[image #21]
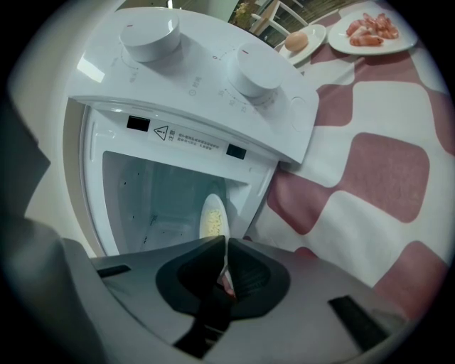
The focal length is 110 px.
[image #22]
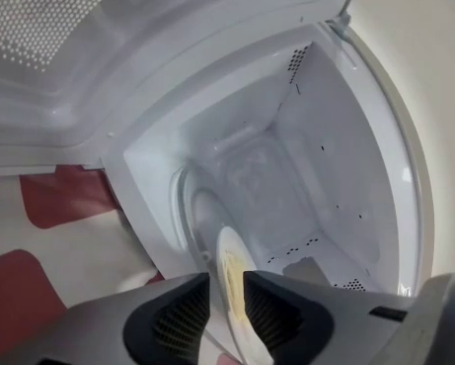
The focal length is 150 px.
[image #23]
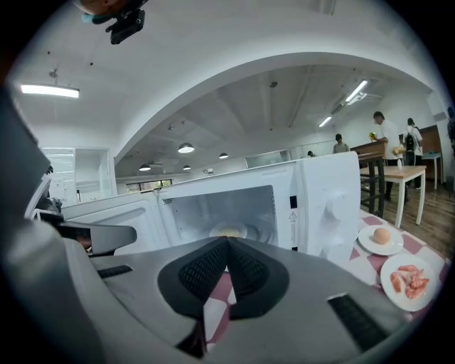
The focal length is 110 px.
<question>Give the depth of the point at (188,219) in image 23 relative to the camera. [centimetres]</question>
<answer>37.8 cm.</answer>
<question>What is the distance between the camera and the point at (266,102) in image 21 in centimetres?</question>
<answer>Approximately 7.2 cm.</answer>
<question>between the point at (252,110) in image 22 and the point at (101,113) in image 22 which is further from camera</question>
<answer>I'd go with the point at (252,110) in image 22.</answer>
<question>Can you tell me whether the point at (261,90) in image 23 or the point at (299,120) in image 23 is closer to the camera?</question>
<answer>It looks like the point at (261,90) in image 23 is nearer.</answer>
